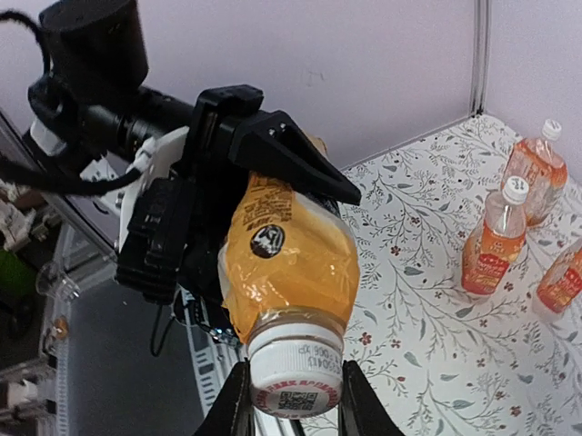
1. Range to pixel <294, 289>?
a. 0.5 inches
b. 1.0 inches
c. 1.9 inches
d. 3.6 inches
d. 3.6 inches
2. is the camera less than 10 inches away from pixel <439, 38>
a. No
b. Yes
a. No
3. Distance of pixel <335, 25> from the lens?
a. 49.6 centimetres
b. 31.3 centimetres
a. 49.6 centimetres
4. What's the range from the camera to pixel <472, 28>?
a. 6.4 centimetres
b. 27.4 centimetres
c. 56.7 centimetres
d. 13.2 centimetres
c. 56.7 centimetres
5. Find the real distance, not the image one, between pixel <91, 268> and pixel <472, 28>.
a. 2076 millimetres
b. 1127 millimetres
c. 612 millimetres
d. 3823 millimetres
b. 1127 millimetres
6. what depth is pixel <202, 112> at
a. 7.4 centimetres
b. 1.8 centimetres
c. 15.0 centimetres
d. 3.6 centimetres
c. 15.0 centimetres
